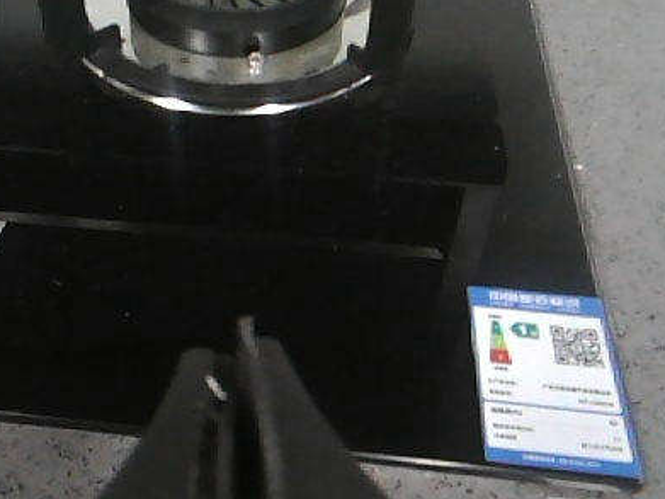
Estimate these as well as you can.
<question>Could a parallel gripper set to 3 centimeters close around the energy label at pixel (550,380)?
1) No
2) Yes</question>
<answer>1</answer>
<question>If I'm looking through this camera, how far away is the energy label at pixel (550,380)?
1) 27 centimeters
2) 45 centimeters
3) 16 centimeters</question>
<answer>1</answer>
